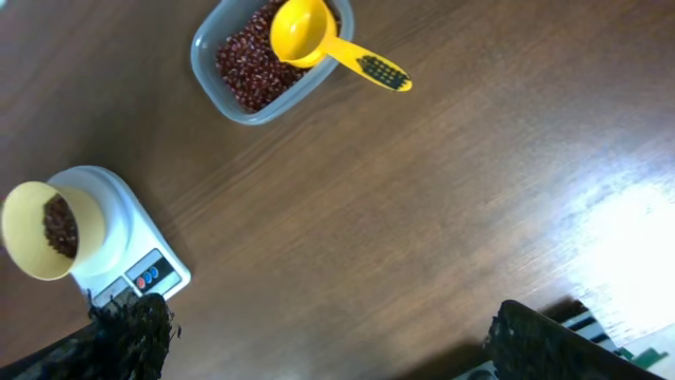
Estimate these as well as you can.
1. Please give the horizontal and the vertical move that line up the jaws with the yellow scoop at pixel 303,36. Use centimeters. A rough figure will do.
Left 3 centimetres and up 7 centimetres
2. So how far away from us is the yellow scoop at pixel 303,36 in this picture, in centimeters? A rough figure will do.
34 centimetres
